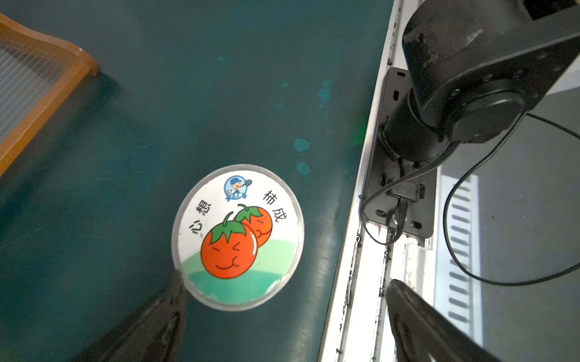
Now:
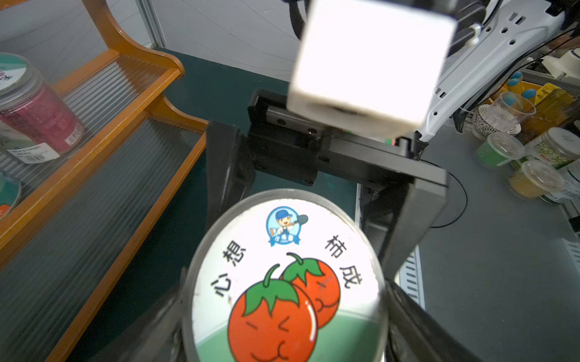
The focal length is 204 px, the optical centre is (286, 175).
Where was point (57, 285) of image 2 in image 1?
out of view
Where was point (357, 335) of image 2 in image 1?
moved
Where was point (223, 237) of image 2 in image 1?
moved
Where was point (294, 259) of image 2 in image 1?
moved
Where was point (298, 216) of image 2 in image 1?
moved
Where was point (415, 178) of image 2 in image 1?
moved
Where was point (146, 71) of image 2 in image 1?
out of view
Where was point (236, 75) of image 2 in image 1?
out of view
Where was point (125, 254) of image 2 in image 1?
out of view
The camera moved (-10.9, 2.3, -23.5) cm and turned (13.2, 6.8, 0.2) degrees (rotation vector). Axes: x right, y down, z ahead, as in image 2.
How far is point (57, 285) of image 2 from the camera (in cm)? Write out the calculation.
In image 1: out of view, so can't triangulate
Depth ≈ 31.1 cm
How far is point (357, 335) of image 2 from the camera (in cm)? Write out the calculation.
In image 1: it moved, so can't triangulate
Depth ≈ 7.2 cm
